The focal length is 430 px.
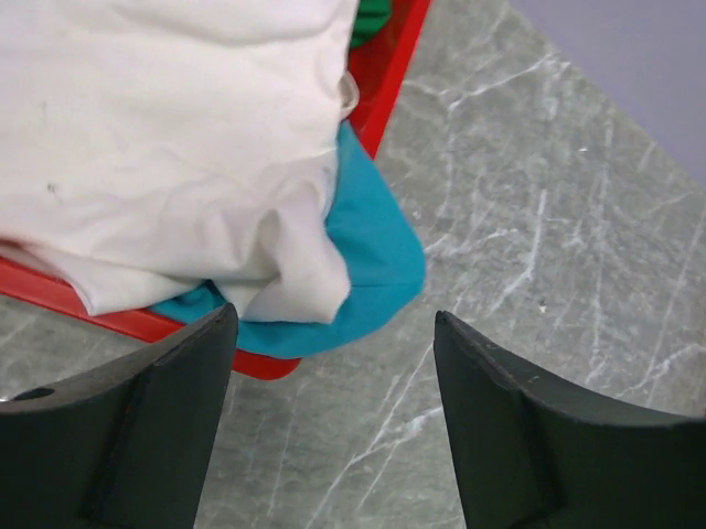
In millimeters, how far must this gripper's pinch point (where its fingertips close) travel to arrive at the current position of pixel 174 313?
112

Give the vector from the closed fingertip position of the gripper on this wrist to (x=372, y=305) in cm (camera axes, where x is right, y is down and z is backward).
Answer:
(1.7, 0.4, -9.1)

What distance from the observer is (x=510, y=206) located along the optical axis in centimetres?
43.5

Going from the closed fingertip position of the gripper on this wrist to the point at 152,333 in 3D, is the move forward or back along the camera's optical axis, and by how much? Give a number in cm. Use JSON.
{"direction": "forward", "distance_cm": 6.0}

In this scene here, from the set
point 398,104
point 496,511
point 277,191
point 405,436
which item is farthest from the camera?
point 398,104

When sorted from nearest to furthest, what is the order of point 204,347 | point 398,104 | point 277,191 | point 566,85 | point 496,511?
point 496,511
point 204,347
point 277,191
point 398,104
point 566,85

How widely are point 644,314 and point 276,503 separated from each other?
1.579 ft

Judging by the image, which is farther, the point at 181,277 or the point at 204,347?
the point at 181,277

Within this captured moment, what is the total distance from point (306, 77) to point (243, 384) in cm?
21.3

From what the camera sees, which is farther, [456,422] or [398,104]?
[398,104]

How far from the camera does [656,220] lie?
0.55 meters

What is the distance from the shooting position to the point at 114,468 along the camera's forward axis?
75mm

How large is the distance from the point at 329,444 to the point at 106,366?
265 millimetres

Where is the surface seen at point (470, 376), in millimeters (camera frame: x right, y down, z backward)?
(29, 27, -105)

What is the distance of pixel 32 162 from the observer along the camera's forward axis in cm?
21.6

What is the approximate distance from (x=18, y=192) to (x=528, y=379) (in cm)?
24.3

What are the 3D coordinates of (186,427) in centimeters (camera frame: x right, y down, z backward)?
(-4.1, 4.0, -10.7)

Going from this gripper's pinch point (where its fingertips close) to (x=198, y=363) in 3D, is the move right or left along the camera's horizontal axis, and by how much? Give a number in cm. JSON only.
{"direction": "left", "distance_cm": 3.4}

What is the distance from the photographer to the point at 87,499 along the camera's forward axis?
7.0cm

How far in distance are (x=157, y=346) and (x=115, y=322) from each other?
11.4 cm

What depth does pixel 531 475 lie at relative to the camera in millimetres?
70

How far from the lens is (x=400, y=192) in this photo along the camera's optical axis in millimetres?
377

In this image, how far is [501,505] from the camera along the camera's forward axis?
0.08m

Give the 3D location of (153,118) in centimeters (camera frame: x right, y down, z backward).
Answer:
(-11.3, -8.5, -24.5)

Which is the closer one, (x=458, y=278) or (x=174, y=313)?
(x=174, y=313)

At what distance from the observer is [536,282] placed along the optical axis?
444 millimetres

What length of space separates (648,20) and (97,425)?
1.855ft
